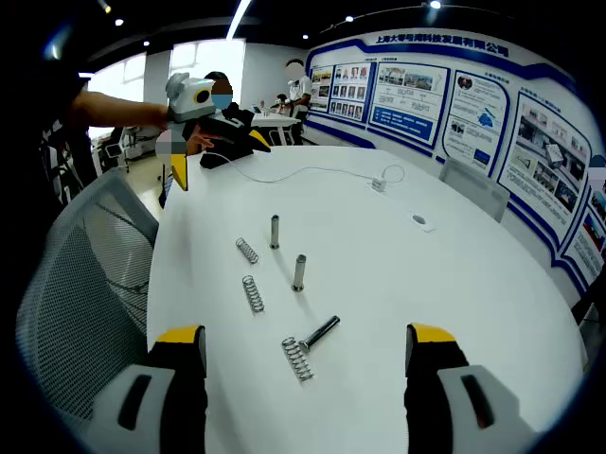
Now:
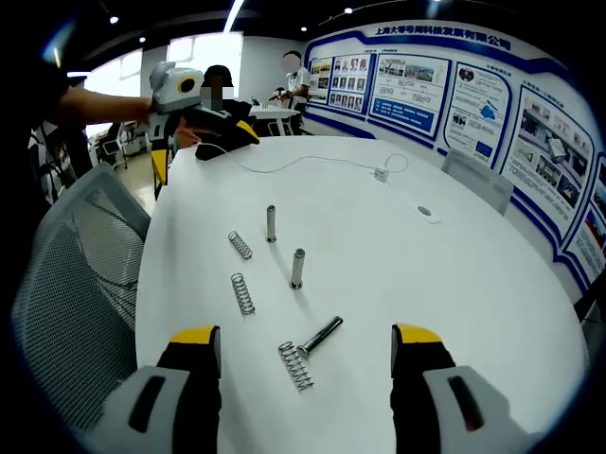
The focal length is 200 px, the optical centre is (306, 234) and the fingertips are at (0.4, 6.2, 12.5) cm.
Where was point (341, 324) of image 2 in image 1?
[338, 323]
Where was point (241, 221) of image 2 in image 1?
[247, 229]
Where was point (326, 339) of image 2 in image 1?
[324, 335]
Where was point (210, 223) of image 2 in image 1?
[218, 230]
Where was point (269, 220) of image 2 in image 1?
[273, 229]
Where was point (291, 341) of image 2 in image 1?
[293, 337]
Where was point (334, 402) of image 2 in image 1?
[332, 393]
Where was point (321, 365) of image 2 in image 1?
[320, 359]
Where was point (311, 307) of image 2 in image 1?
[311, 308]
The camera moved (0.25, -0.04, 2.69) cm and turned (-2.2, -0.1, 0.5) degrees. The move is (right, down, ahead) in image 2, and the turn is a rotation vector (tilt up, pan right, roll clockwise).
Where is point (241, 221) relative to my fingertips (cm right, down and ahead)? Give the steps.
In image 1: (247, 229)
Lens distortion: small
Without the rotation = (247, 229) rotated by (2.2, 0.1, -0.5) degrees = (247, 222)
Shift in x = 247 - 241 = 6 px, too small to triangulate
Depth ≈ 33.1 cm
Right of the camera ≈ -11.1 cm
Down from the camera ≈ -2.1 cm
From the fingertips = (right, down, depth) - fingertips = (-11.1, -2.1, 33.1) - (0.4, 6.2, 12.5) = (-11.5, -8.3, 20.6) cm
If I closed now, would that point be between the fingertips? no
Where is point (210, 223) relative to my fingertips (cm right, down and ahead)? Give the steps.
In image 1: (218, 230)
Lens distortion: small
Without the rotation = (218, 230) rotated by (2.2, 0.1, -0.5) degrees = (218, 223)
Shift in x = 218 - 210 = 8 px, too small to triangulate
Depth ≈ 31.8 cm
Right of the camera ≈ -16.6 cm
Down from the camera ≈ -1.8 cm
From the fingertips = (right, down, depth) - fingertips = (-16.6, -1.8, 31.8) - (0.4, 6.2, 12.5) = (-17.0, -8.0, 19.3) cm
If I closed now, would that point be between the fingertips? no
